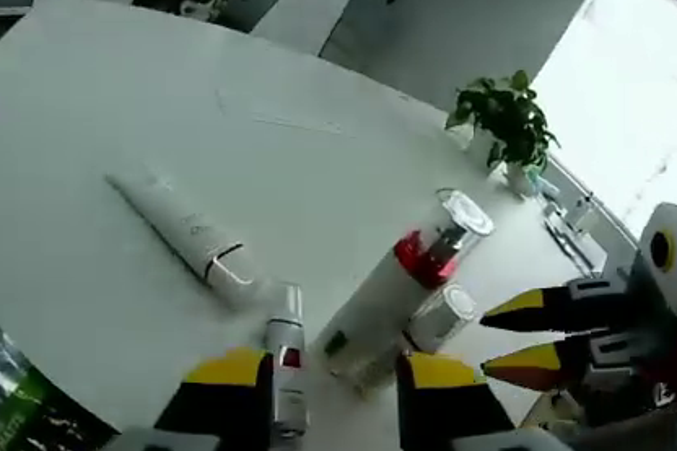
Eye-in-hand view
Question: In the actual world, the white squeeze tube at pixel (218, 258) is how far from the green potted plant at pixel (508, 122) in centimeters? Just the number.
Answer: 106.9

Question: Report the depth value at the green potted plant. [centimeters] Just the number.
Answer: 103.1

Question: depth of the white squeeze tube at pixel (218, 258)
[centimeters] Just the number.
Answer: 25.1

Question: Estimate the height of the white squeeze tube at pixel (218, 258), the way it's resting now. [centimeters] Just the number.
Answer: 3.0

